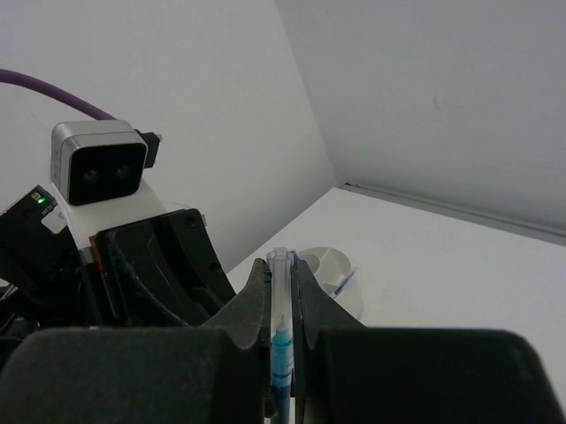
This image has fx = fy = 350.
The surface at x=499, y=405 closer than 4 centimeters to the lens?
Yes.
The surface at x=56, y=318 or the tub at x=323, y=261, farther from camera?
The tub at x=323, y=261.
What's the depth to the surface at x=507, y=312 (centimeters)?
49.2 centimeters.
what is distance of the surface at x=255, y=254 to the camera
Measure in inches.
32.9 inches.
